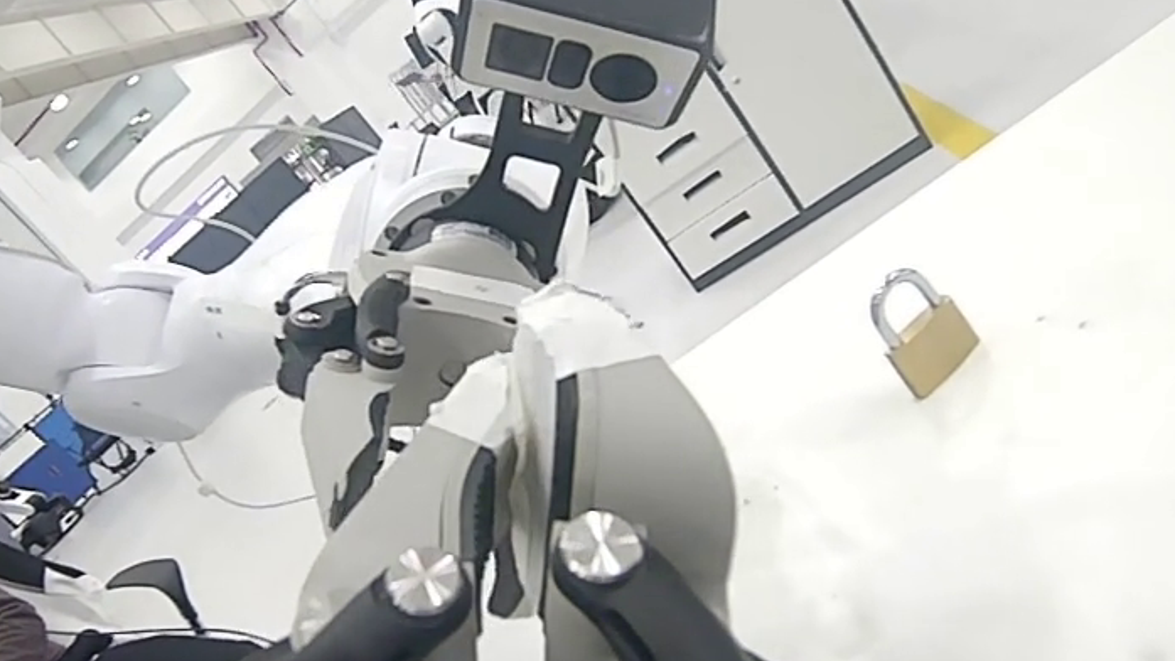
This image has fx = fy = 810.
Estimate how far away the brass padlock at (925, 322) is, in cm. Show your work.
Physical size ≈ 4.2 cm
Endpoints: (887, 351), (953, 302)
Apparent size = sqrt((953 - 887)^2 + (351 - 302)^2) = 82 px
Distance = focal length * physical size / apparent size = 810 * 4.2 / 82 = 41.5 cm
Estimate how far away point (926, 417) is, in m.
0.400
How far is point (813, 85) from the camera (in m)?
2.059
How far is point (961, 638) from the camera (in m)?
0.300
